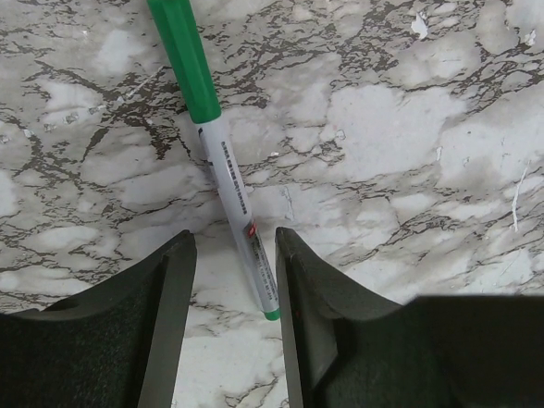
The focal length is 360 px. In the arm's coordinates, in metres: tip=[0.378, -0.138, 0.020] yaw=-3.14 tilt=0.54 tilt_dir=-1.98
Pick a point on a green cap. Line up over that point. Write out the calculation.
Green cap: pixel (168, 5)
Where the gripper would land: (233, 235)
Error right in the picture: about -0.020 m
Error up in the picture: about 0.084 m
Picture right, in the arm's axes = (cos(yaw), sin(yaw)) = (cos(-3.14), sin(-3.14)) = (-1.000, -0.002)
Picture up, in the arm's axes = (-sin(yaw), cos(yaw)) = (0.002, -1.000)
Move = error right * picture right + error up * picture up = -0.020 * (-1.000, -0.002) + 0.084 * (0.002, -1.000) = (0.020, -0.084) m
Target = tip + move = (0.378, -0.138) + (0.020, -0.084) = (0.398, -0.222) m
Length of the move = sqrt(0.020^2 + (-0.084)^2) = 0.086 m
Lined up before moving (within 0.02 m)? 0.086 >= 0.02, so no
